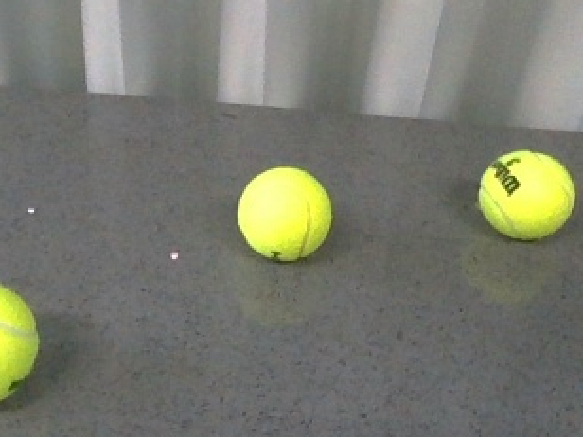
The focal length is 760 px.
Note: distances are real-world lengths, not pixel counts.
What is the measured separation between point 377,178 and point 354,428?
0.275 metres

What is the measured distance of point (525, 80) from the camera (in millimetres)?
767

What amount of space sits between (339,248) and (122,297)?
170 millimetres

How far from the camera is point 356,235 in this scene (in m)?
0.598

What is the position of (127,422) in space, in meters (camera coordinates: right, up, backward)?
(-0.092, -0.115, -0.426)

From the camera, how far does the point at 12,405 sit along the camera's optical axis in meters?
0.423

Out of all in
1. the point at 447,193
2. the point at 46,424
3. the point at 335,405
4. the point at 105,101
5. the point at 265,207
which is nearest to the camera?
the point at 46,424

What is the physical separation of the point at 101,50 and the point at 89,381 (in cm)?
38.6

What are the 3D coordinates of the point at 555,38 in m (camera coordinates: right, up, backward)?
(0.249, 0.171, -0.732)

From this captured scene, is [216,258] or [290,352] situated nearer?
[290,352]

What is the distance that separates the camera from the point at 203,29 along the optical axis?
726 millimetres

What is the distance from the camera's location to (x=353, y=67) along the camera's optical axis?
75.8 cm

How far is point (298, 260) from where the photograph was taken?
0.562 m

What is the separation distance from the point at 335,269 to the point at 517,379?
0.141 metres

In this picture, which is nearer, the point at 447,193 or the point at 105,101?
the point at 447,193

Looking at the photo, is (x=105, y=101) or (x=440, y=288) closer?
(x=440, y=288)

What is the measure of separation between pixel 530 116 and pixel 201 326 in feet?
1.476

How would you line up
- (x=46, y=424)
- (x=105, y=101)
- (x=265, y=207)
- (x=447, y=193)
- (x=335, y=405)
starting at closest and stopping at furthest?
(x=46, y=424), (x=335, y=405), (x=265, y=207), (x=447, y=193), (x=105, y=101)

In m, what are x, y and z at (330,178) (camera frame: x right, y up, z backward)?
(0.032, 0.035, -0.661)

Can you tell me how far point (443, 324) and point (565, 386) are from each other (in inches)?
3.19

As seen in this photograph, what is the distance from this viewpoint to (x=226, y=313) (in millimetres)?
508

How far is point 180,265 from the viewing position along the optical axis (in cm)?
54.2

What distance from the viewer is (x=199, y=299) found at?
0.515 metres
